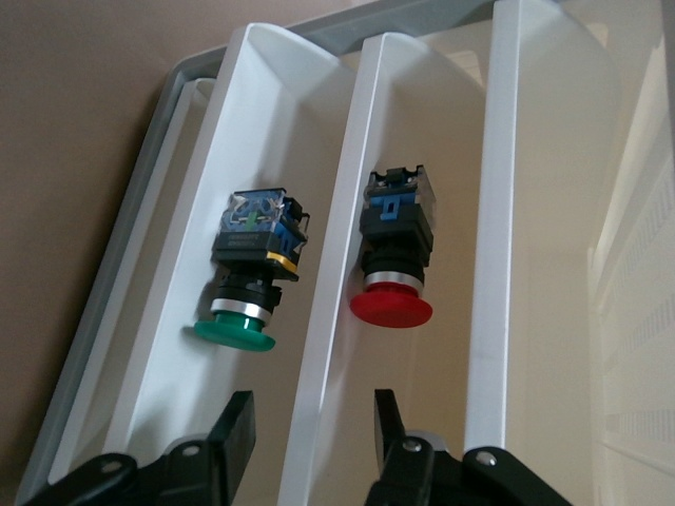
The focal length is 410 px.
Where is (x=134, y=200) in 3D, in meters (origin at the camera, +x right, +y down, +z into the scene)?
(-0.124, -0.034, 0.244)

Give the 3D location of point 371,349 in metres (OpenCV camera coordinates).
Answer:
(0.016, 0.049, 0.216)

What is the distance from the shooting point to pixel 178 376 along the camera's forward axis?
18.2cm

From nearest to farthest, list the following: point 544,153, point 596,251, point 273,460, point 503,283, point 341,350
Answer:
point 503,283
point 341,350
point 273,460
point 544,153
point 596,251

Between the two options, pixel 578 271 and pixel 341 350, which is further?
pixel 578 271

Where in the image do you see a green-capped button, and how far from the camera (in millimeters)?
(247, 279), 193 millimeters

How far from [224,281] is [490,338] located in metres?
0.121

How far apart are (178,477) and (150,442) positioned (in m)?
0.083

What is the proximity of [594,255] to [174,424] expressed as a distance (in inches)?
16.44

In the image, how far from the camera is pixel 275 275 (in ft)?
0.673

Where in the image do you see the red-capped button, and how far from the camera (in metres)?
(392,306), 0.185 metres

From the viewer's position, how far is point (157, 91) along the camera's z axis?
0.273 meters

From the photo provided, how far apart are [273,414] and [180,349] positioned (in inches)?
2.27

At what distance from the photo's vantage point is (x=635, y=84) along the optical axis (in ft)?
0.713

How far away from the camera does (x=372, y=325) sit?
218 millimetres

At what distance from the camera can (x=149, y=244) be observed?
23.7cm

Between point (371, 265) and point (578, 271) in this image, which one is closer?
point (371, 265)

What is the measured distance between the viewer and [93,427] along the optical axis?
0.684 ft

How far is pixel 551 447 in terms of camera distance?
393 mm
